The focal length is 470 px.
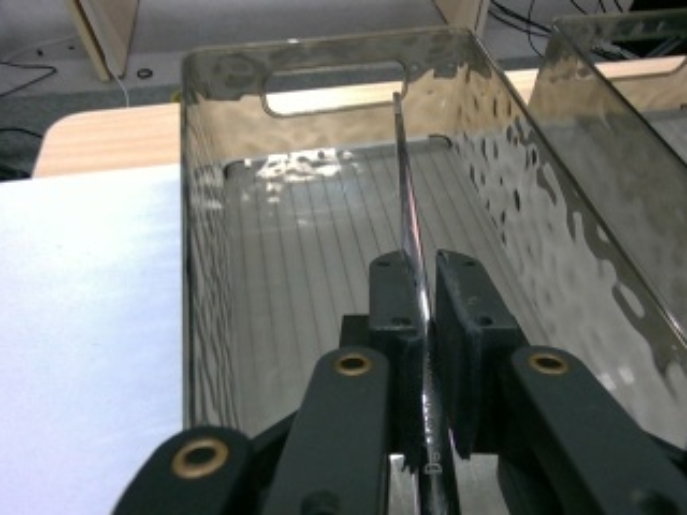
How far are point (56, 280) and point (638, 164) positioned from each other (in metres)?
0.298

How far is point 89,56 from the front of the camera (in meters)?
1.675

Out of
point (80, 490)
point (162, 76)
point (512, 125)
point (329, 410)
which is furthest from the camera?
point (162, 76)

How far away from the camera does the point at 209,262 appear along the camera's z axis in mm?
195

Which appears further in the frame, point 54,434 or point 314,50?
point 314,50

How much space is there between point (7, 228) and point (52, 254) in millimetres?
36

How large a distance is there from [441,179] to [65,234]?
8.60 inches

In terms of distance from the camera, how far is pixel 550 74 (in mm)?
269

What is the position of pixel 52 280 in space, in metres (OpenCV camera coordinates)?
(-0.150, 0.012, 0.253)

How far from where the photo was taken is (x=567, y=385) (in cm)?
6.0

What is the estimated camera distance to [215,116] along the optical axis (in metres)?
0.271

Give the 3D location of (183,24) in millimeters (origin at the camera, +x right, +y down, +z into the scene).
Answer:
(-600, -881, 1811)

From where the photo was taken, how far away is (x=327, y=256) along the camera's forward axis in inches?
10.02

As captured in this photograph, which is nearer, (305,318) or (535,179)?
(535,179)

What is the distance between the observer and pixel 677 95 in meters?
0.322

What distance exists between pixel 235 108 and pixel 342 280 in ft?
0.390

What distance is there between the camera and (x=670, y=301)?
203 millimetres
